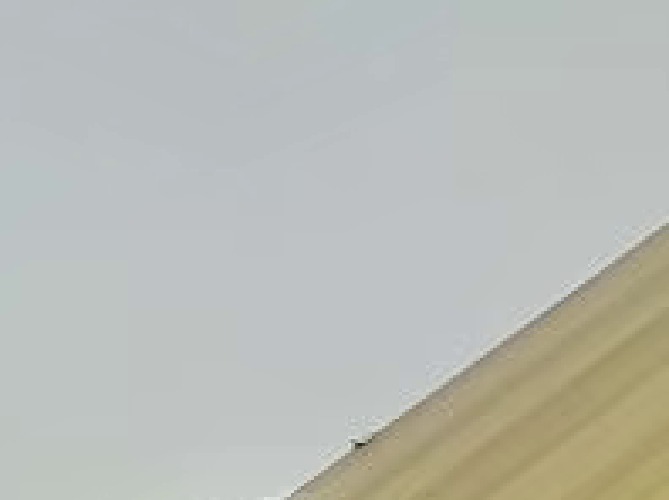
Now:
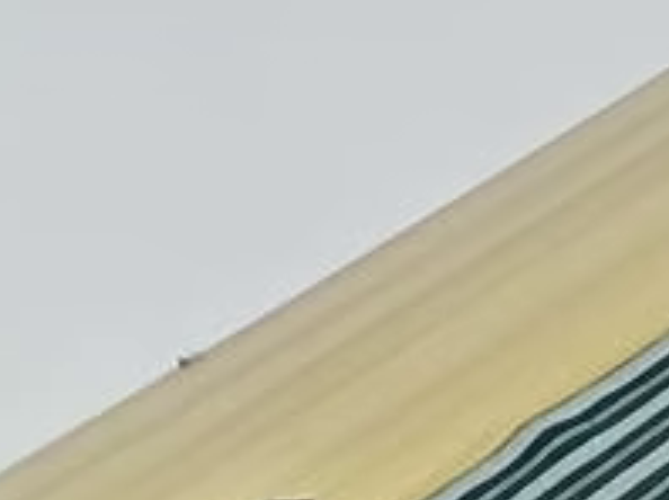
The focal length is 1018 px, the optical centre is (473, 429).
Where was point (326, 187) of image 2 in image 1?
[487, 268]
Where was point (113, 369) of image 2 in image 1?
[300, 455]
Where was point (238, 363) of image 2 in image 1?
[418, 444]
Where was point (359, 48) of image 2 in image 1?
[512, 136]
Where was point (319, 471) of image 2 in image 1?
out of view
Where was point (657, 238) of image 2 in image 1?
out of view
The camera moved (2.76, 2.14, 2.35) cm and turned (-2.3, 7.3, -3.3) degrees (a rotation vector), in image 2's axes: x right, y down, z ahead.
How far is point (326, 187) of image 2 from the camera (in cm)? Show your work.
In image 1: (487, 268)
Lens distortion: small
Without the rotation = (487, 268) rotated by (2.3, -7.3, 3.3) degrees = (367, 222)
Disparity in x = 367 - 326 = 41 px
Pixels from centre = 367 - 473 = -106 px
Depth = (focal length · move right - pixels from centre · move ahead) / disparity = (1018 · 2.76 - (-106) · 2.35) / 41 = (2809.68 - (-249.1)) / 41 = 3058.78 / 41 = 74.6 cm
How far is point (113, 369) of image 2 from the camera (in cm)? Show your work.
In image 1: (300, 455)
Lens distortion: small
Without the rotation = (300, 455) rotated by (2.3, -7.3, 3.3) degrees = (163, 400)
Disparity in x = 163 - 113 = 50 px
Pixels from centre = 163 - 473 = -310 px
Depth = (focal length · move right - pixels from centre · move ahead) / disparity = (1018 · 2.76 - (-310) · 2.35) / 50 = (2809.68 - (-728.5)) / 50 = 3538.18 / 50 = 70.8 cm
